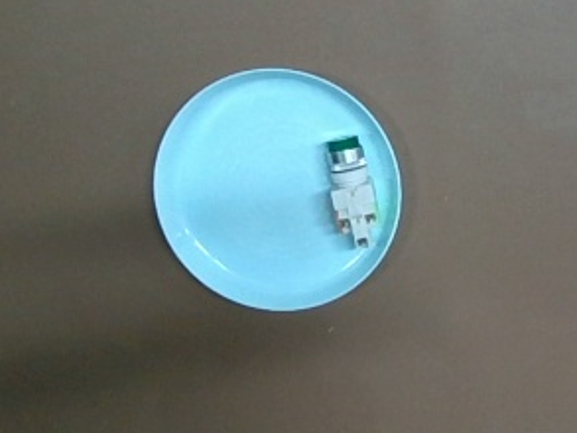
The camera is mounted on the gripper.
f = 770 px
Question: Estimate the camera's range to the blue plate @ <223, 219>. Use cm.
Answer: 60.1

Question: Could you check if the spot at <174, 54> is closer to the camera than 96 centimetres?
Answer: Yes

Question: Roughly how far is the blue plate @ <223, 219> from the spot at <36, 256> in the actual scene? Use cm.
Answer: 15.4

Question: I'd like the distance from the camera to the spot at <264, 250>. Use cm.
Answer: 60.3

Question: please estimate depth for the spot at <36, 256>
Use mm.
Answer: 639

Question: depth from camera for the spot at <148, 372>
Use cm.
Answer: 64.8

